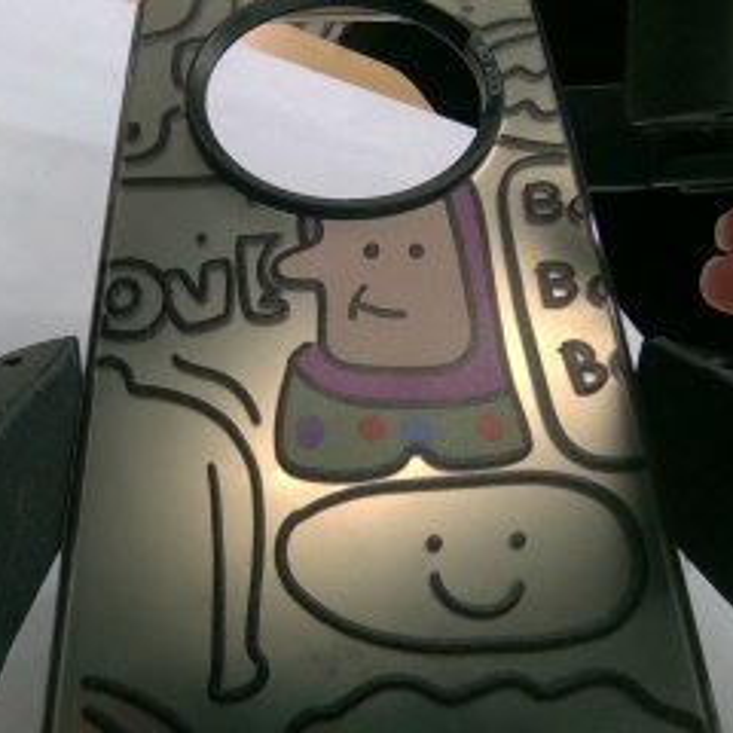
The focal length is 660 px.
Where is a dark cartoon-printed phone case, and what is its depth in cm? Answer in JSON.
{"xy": [371, 554], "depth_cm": 7.9}
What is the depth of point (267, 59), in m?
0.384
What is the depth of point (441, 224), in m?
0.098
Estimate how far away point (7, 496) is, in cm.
7.3
